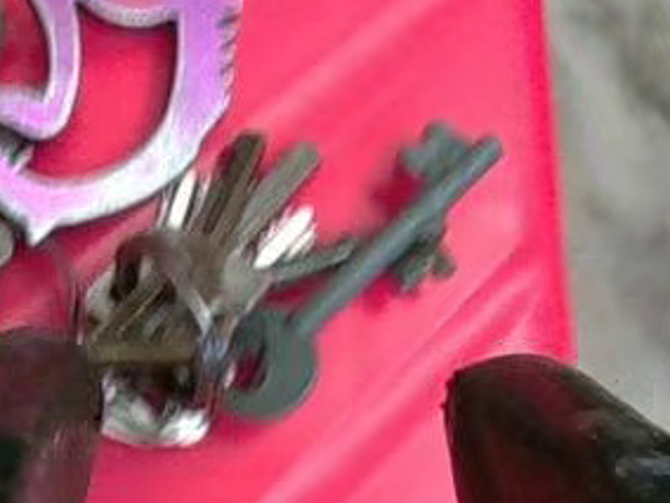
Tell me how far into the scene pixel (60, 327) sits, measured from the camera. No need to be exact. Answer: Pixel (60, 327) sits about 15 centimeters away.
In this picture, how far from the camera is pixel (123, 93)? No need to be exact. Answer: Somewhere near 16 centimeters.
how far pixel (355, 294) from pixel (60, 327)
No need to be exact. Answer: About 5 centimeters, straight-line.
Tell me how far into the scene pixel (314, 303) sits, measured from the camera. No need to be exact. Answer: 15 centimeters or so.
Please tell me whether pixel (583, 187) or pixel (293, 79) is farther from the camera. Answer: Probably pixel (583, 187).
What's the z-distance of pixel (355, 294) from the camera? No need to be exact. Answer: I'd estimate 16 centimeters.
